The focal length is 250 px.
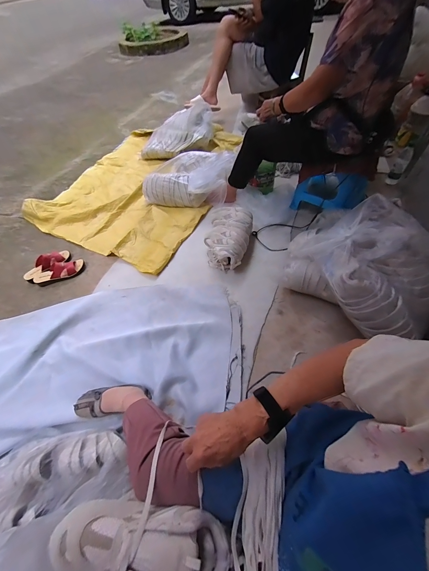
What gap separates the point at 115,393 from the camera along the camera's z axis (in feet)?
2.537

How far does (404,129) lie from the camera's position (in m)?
1.659

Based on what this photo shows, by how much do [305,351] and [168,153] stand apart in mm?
1621

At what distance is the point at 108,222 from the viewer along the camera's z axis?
1.424 meters

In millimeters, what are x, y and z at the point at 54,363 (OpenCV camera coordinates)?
(-594, 292, 933)

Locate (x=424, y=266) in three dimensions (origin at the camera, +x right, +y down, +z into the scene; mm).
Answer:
(717, -65, 858)

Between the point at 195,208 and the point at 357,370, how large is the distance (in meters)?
1.302

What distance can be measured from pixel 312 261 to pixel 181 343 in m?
0.598

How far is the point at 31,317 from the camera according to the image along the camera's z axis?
1070mm

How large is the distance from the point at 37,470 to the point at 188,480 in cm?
44.3

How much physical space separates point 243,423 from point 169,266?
912mm

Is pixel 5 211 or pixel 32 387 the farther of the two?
pixel 5 211

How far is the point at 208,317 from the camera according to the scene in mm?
1042

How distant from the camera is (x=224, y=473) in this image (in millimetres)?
435

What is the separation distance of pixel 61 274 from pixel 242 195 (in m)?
1.032

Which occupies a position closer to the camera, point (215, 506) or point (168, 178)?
point (215, 506)

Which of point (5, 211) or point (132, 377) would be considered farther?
point (5, 211)

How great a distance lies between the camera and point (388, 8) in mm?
746

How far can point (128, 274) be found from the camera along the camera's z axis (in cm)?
118.2

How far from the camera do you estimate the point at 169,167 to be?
5.237 feet

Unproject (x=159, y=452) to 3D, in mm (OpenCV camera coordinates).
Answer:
(-101, 309, 462)

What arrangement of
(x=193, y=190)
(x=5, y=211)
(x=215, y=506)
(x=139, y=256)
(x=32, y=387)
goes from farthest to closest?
(x=5, y=211)
(x=193, y=190)
(x=139, y=256)
(x=32, y=387)
(x=215, y=506)

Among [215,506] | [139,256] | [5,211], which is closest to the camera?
[215,506]
